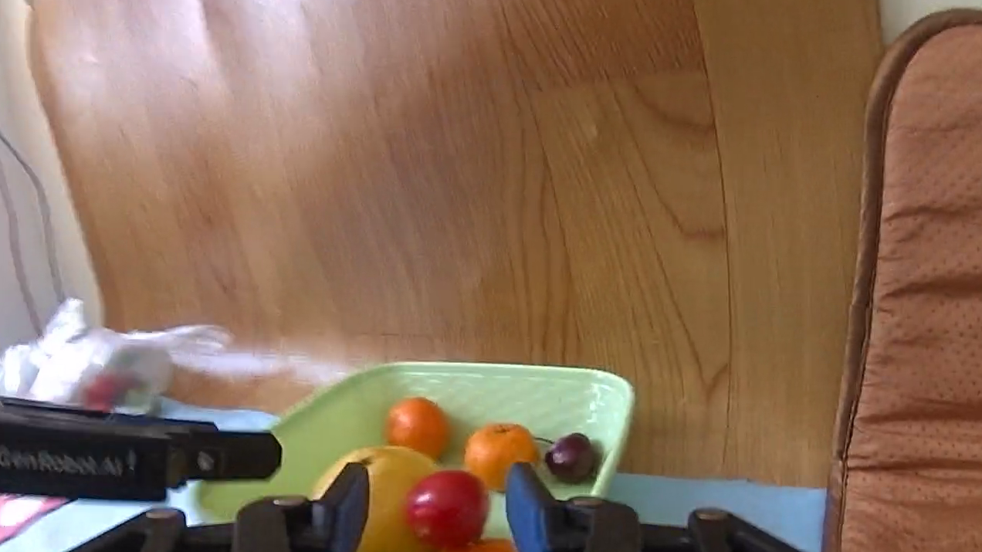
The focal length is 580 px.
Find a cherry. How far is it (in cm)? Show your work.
Position in the image: (570, 455)
Edge pixels: (556, 478), (592, 442)
Apparent size = √((592 - 556)² + (478 - 442)²) = 51 px
True size ≈ 2.5 cm
Distance from the camera = focal length · true size / apparent size = 580 · 2.5 / 51 = 28.4 cm
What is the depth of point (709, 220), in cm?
24.6
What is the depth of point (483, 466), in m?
0.27
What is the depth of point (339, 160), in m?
0.33
